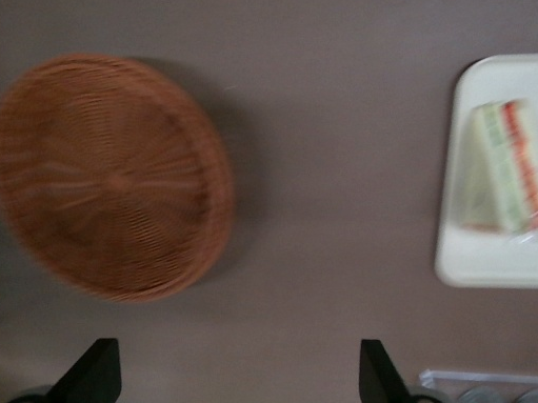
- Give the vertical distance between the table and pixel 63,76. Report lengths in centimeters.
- 4.0 centimetres
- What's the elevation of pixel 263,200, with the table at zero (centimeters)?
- 0.0 centimetres
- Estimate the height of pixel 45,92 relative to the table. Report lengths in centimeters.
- 3.4 centimetres
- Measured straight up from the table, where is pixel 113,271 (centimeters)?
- 3.1 centimetres
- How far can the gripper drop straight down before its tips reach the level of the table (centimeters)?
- 33.7 centimetres
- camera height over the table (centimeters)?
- 46.8 centimetres
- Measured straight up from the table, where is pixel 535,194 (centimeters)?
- 6.2 centimetres
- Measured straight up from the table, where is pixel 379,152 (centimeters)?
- 0.0 centimetres
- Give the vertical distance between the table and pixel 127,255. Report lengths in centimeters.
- 1.8 centimetres
